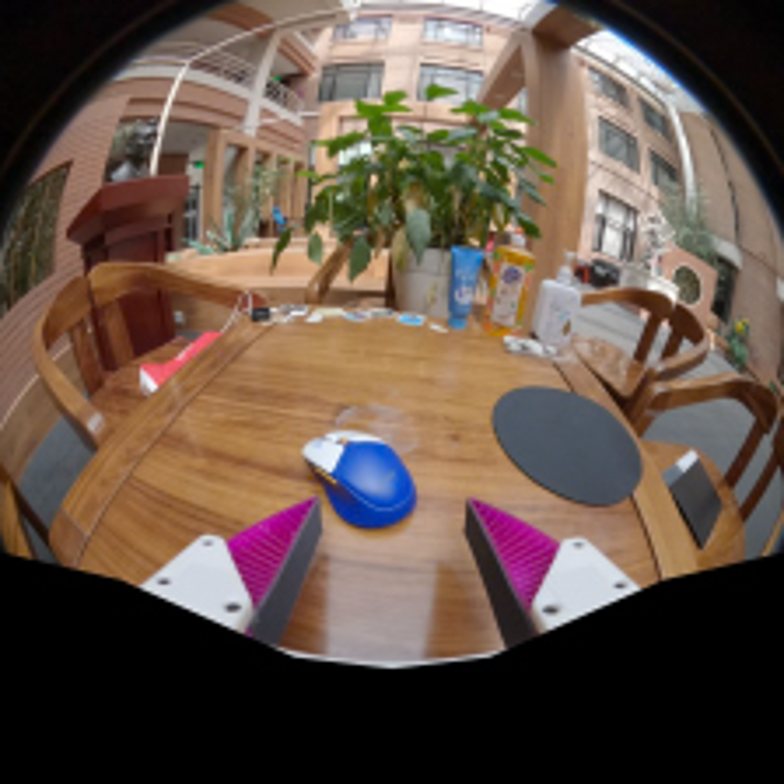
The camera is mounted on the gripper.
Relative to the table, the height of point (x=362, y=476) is 36mm.
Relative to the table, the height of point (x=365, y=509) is 19mm.
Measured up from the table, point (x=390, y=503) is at 23mm.
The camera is 205mm above the table.
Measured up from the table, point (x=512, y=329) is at 18mm.
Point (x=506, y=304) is 64mm above the table.
